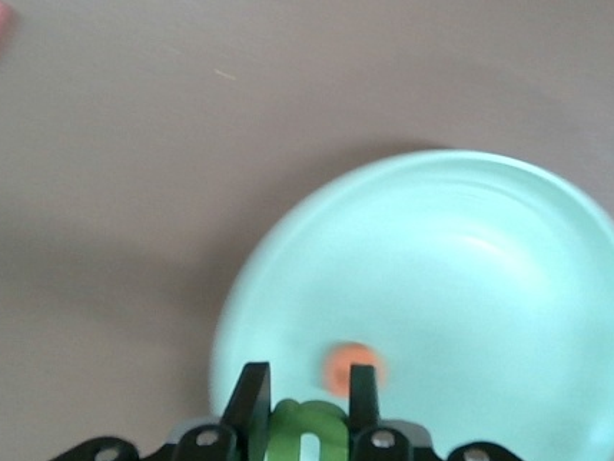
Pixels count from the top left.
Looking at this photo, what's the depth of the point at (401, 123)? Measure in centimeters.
Roughly 24 centimeters
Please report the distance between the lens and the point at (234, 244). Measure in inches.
Roughly 10 inches
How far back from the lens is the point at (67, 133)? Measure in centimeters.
Roughly 23 centimeters
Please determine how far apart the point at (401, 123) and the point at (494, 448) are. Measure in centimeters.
Roughly 16 centimeters
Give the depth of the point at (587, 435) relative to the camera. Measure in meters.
Roughly 0.27 meters
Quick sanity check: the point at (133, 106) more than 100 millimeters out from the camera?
Yes
